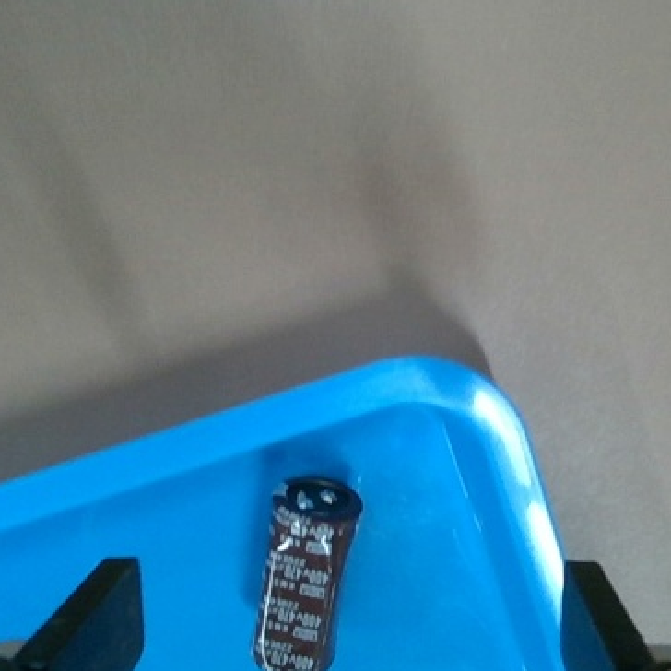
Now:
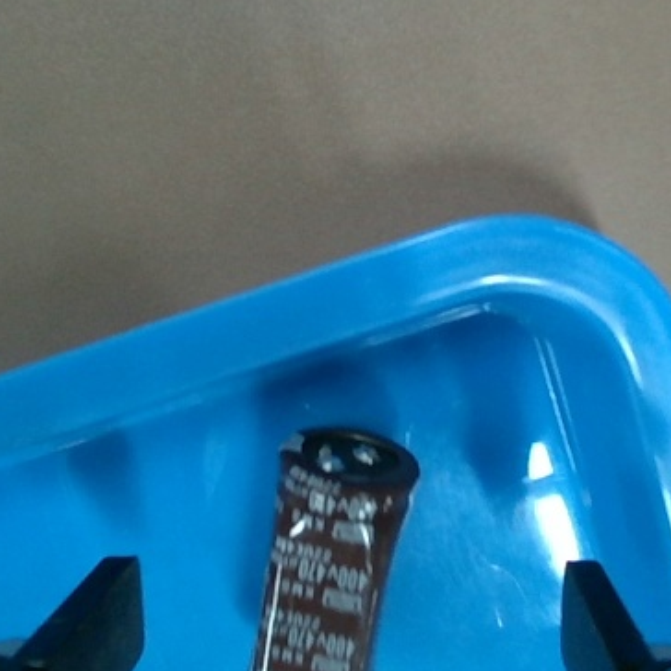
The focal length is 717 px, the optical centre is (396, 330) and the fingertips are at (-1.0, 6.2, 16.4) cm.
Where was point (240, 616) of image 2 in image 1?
[245, 602]
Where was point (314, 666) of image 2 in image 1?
[295, 633]
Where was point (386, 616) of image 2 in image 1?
[342, 601]
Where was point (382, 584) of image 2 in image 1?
[338, 580]
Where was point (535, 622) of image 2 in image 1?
[449, 606]
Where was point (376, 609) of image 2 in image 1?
[335, 596]
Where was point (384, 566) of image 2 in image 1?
[339, 569]
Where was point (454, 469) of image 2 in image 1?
[389, 504]
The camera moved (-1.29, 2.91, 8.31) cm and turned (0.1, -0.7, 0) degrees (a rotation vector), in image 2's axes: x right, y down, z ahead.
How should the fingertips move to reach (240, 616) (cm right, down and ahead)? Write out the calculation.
In image 1: (245, 602)
Lens distortion: small
Corrected for the turn = (245, 602) rotated by (-0.1, 0.7, 0) degrees = (254, 603)
Parallax in x = 254 − 240 = 14 px
Pixels from centre = 254 − 396 = -142 px
Depth = (focal length × move right − pixels from centre × move ahead) / parallax = (717 × (-1.29) − (-142) × 8.31) / 14 = (-924.93 − (-1180.02)) / 14 = 255.09 / 14 = 18.2 cm
Right of the camera = (x − centre x) × depth / focal length = (240 − 396) × 18.2 / 717 = -4.0 cm
Down from the camera = (y − centre y) × depth / focal length = (616 − 330) × 18.2 / 717 = 7.3 cm
From the fingertips = (right, down, depth) − fingertips = (-4.0, 7.3, 18.2) − (-1.0, 6.2, 16.4) = (-3.0, 1.1, 1.8) cm
If I closed now, would that point be between the fingertips? no
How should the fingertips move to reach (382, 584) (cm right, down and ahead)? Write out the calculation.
In image 1: (338, 580)
Lens distortion: small
Corrected for the turn = (338, 580) rotated by (-0.1, 0.7, 0) degrees = (347, 581)
Parallax in x = 347 − 382 = -35 px
Pixels from centre = 347 − 396 = -49 px
Depth = (focal length × move right − pixels from centre × move ahead) / parallax = (717 × (-1.29) − (-49) × 8.31) / (-35) = (-924.93 − (-407.19)) / (-35) = -517.74 / (-35) = 14.8 cm
Right of the camera = (x − centre x) × depth / focal length = (382 − 396) × 14.8 / 717 = -0.3 cm
Down from the camera = (y − centre y) × depth / focal length = (584 − 330) × 14.8 / 717 = 5.2 cm
From the fingertips = (right, down, depth) − fingertips = (-0.3, 5.2, 14.8) − (-1.0, 6.2, 16.4) = (0.7, -1.0, -1.6) cm
If I closed now, would that point be between the fingertips? maybe
